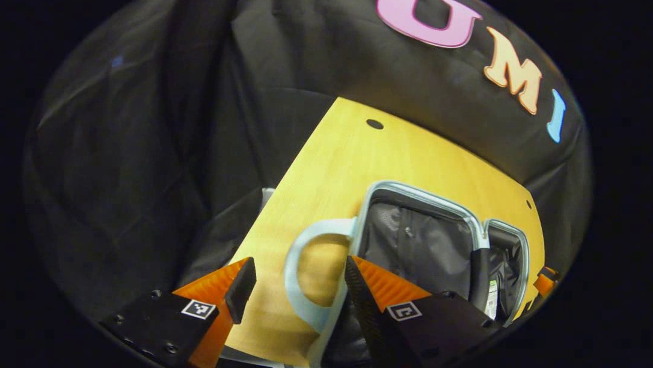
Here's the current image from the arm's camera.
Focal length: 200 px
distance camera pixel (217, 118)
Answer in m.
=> 0.525
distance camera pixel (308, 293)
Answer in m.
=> 0.174
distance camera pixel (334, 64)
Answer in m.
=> 0.496
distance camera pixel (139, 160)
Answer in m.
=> 0.279
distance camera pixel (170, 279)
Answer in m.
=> 0.388
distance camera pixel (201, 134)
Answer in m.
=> 0.490
